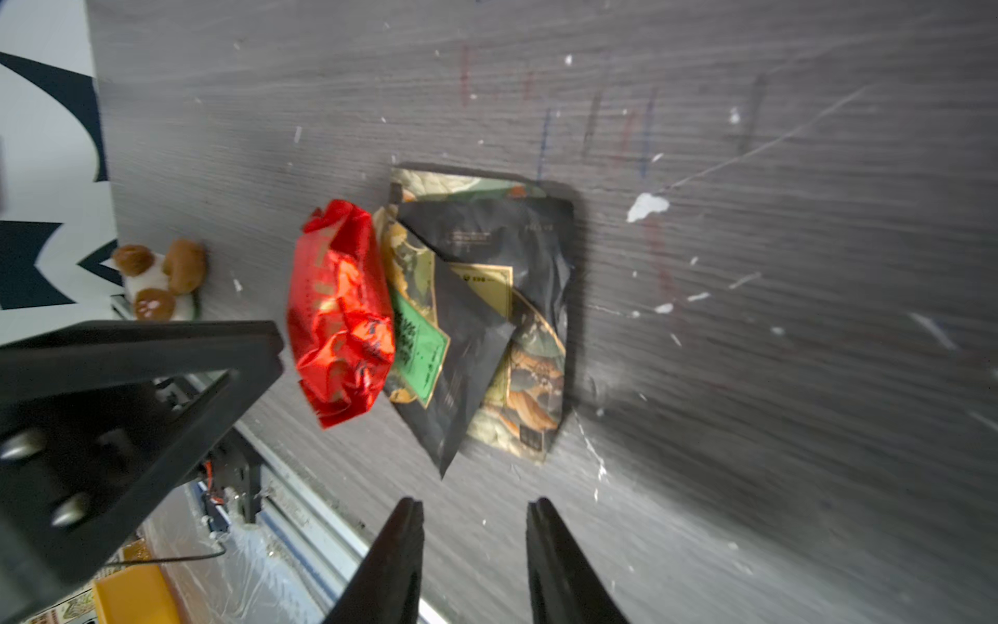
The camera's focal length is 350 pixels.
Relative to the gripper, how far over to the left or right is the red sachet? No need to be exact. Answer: 6 centimeters left, approximately.
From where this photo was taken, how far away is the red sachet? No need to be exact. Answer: Somewhere near 14 centimeters.
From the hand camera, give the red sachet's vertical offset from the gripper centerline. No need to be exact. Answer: Should be 2 centimeters up.
